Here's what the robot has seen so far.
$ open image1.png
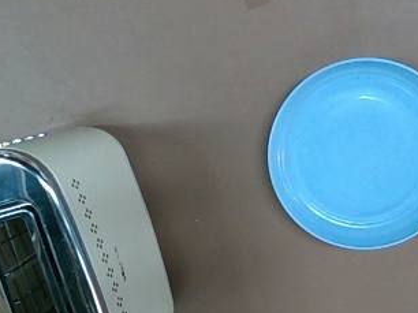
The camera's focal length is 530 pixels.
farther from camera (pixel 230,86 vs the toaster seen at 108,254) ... pixel 230,86
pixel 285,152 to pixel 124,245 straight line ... 18.6 cm
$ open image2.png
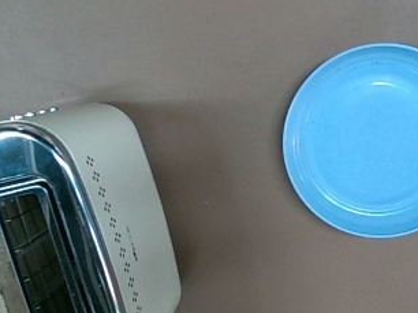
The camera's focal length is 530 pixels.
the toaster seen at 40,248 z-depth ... 45.0 cm
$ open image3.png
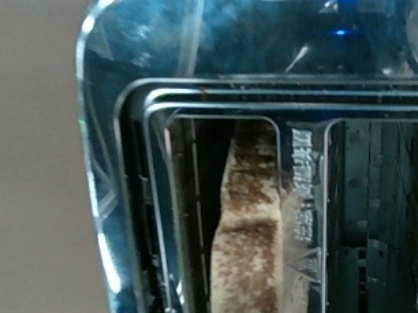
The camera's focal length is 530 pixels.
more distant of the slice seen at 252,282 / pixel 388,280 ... pixel 388,280
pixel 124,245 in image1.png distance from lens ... 50.2 cm
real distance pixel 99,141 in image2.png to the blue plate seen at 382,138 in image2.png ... 28.0 cm
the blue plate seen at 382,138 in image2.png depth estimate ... 53.1 cm
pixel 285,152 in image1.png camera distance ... 55.0 cm
